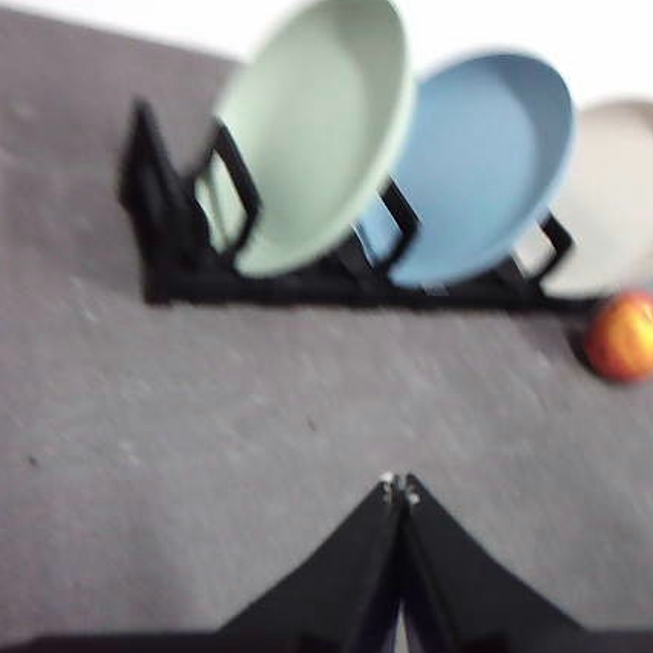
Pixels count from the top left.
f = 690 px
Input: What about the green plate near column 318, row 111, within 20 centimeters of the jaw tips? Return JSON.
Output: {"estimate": false}
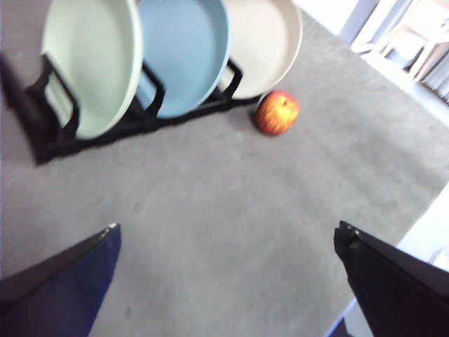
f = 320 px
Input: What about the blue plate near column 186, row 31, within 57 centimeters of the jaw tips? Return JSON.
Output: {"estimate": true}
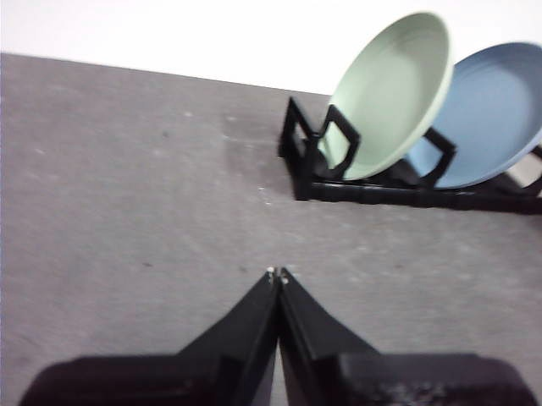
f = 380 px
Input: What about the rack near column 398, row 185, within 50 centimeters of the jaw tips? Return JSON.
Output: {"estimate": true}
